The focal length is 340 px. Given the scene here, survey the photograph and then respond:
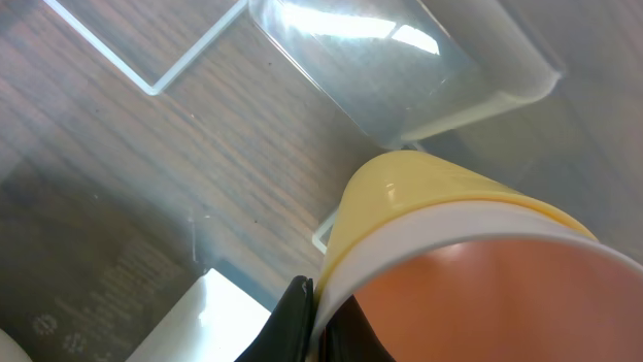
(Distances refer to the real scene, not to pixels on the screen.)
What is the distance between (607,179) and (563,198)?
0.035 metres

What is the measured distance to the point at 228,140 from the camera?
0.164 metres

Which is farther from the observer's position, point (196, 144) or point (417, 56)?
point (417, 56)

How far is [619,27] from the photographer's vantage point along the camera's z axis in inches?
8.23

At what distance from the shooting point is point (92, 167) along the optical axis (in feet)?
0.502

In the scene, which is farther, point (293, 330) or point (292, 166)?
point (292, 166)

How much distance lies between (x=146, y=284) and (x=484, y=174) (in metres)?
0.192

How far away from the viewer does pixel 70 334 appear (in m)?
0.155

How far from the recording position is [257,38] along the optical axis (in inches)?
6.45

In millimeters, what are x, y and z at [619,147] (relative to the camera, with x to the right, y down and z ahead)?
(191, -21, 215)

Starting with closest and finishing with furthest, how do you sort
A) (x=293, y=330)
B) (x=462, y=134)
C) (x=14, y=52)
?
1. (x=293, y=330)
2. (x=14, y=52)
3. (x=462, y=134)

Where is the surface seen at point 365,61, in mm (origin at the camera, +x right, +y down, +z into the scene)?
(23, -63, 176)

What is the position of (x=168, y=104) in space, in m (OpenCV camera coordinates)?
(-0.073, -0.036, 0.158)

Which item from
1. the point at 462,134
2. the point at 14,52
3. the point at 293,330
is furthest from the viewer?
the point at 462,134

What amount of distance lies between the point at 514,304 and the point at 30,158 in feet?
0.680

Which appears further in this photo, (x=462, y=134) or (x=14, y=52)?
(x=462, y=134)

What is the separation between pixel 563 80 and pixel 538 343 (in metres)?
0.167

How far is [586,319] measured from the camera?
99 mm

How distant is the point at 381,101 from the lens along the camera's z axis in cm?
17.9

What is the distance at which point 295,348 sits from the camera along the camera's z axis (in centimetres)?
6.3

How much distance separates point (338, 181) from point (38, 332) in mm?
159

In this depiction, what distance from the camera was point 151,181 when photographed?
15.8 centimetres

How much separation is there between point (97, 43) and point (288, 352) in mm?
162
